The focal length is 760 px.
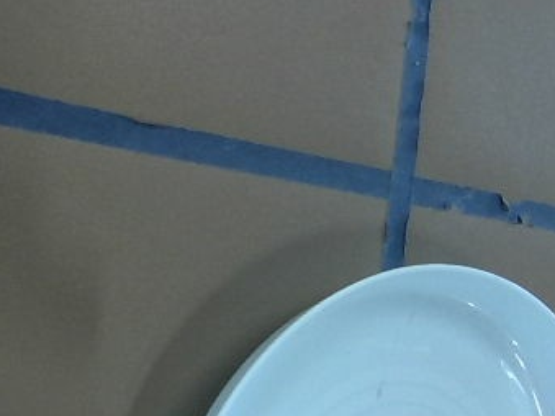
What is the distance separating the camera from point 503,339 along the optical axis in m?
0.29

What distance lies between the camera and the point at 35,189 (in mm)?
201

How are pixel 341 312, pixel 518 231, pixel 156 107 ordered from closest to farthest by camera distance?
pixel 156 107
pixel 341 312
pixel 518 231

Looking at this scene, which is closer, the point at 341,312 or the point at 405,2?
the point at 341,312

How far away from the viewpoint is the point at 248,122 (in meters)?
0.24

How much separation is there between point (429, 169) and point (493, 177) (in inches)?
1.22

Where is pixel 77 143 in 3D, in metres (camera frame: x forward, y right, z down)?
(0.207, -0.055, -0.018)

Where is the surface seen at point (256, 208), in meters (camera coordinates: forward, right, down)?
(0.238, -0.007, 0.000)

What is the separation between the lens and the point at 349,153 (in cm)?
25.6

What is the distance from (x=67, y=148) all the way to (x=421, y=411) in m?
0.15

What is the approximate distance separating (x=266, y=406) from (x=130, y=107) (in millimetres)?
100

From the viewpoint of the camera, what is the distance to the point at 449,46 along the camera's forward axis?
10.99 inches

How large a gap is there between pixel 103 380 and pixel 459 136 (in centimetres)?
15.3

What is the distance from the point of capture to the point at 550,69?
0.31 metres

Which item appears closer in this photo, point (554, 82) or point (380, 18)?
point (380, 18)

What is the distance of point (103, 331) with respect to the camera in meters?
0.21

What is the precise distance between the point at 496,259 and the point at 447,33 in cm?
8.5

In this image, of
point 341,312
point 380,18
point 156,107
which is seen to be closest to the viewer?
point 156,107

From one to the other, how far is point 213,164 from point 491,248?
0.390 ft

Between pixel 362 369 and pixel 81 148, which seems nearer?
pixel 81 148

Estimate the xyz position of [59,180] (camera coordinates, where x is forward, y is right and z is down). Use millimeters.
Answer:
(204, -60, -7)

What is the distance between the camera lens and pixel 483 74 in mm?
288

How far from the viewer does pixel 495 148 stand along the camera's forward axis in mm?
292
